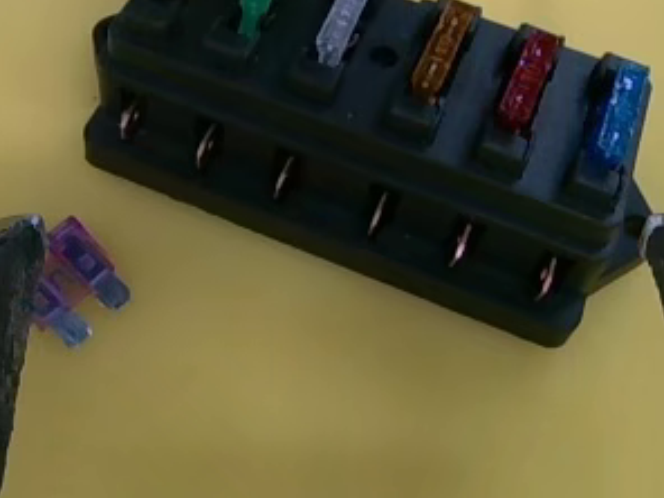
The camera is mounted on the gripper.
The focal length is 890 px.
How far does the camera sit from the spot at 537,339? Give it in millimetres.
160 mm
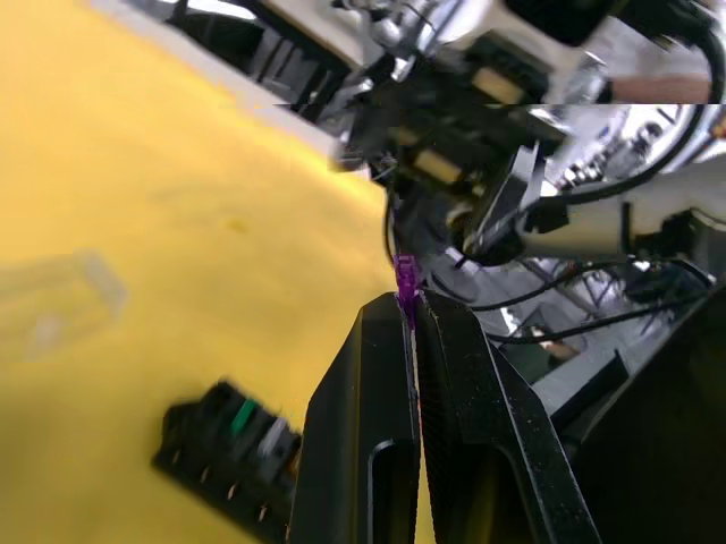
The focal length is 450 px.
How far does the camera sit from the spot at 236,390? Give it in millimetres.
203 mm
